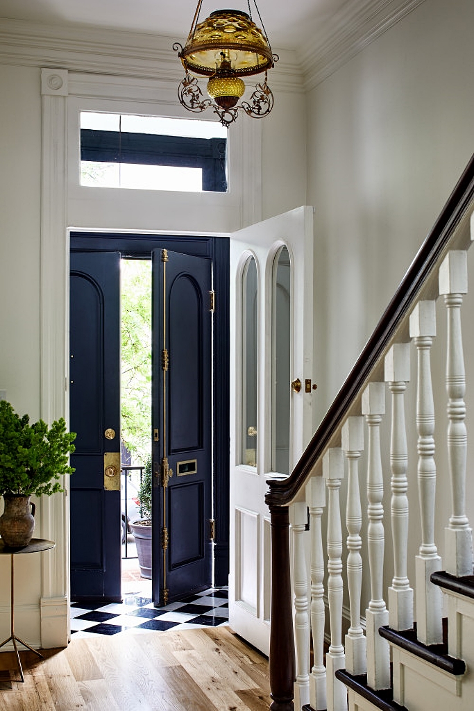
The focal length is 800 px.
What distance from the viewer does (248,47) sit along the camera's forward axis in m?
3.10

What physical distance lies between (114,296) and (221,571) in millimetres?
2215

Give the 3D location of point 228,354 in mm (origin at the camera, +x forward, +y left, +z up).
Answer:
(6152, 64, 8)

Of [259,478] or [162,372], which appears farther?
[162,372]

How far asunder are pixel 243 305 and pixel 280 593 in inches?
86.1

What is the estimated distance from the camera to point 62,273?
4.59m

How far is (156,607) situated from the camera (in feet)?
18.0

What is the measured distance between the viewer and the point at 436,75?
3.56m

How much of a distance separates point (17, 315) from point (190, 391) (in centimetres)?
169

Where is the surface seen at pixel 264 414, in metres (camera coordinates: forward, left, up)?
(4.46, -0.15, -0.33)

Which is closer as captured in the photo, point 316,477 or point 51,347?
point 316,477

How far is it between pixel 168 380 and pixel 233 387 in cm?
99

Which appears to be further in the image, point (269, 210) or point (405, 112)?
point (269, 210)

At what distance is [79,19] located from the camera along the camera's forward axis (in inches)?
173

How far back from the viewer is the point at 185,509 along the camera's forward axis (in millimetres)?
5828

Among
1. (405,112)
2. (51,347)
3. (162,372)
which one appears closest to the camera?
(405,112)

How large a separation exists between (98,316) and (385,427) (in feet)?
8.35

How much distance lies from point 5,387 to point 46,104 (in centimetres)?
162

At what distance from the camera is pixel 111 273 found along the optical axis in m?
5.71

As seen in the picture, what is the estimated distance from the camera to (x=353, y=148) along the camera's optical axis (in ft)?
14.3

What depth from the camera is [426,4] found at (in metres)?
3.65

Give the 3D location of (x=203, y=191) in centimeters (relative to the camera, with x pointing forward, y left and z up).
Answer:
(484, 20, 100)

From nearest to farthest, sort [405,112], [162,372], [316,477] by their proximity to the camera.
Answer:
[316,477]
[405,112]
[162,372]
